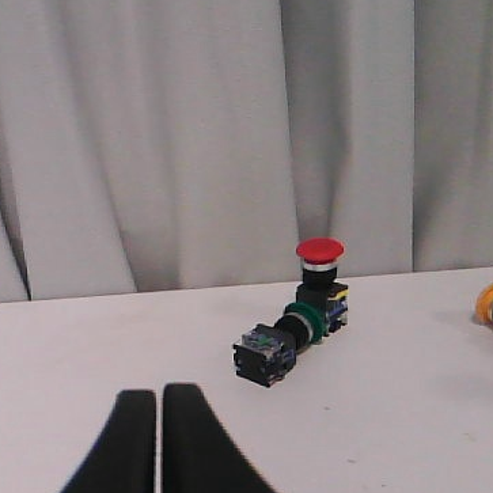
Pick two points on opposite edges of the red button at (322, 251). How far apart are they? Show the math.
Real size ≈ 3.8 cm
Endpoints: (296, 251), (342, 251)
Apparent size = 342 − 296 = 46 px
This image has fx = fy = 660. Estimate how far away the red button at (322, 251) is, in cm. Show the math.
Depth = focal length × real size / apparent size = 660 × 3.8 / 46 = 54.5 cm
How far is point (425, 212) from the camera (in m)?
0.657
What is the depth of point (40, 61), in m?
0.595
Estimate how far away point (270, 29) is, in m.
0.574
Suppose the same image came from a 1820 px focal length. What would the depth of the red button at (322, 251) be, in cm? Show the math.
Depth = focal length × real size / apparent size = 1820 × 3.8 / 46 = 150.3 cm
